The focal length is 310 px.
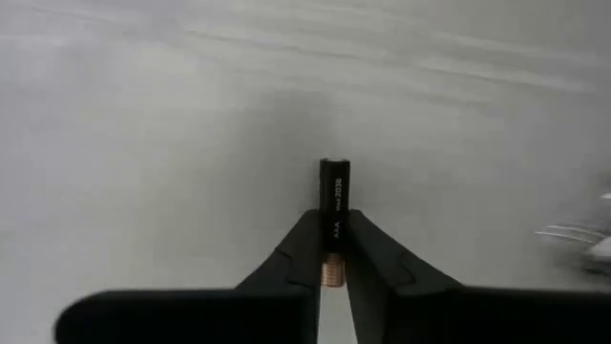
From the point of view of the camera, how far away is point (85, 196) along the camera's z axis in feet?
0.381

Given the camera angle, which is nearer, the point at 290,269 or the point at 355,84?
the point at 290,269

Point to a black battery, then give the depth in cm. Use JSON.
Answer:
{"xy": [333, 195], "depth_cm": 10.3}

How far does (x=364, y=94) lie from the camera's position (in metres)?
0.115

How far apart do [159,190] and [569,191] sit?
0.523ft

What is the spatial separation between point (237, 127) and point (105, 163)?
2.02 inches

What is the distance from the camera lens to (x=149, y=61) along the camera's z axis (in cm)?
11.1

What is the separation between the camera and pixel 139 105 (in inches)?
4.44

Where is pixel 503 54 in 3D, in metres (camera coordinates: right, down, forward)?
(0.075, -0.043, 0.114)

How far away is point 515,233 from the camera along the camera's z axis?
0.122m

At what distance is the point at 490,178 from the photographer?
12.0cm

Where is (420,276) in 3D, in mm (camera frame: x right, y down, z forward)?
(23, 20, 60)

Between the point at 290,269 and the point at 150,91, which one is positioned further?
the point at 150,91

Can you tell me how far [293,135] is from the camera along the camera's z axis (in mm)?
116

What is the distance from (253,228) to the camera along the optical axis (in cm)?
12.0

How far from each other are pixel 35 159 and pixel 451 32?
0.527 feet

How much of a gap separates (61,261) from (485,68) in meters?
0.178
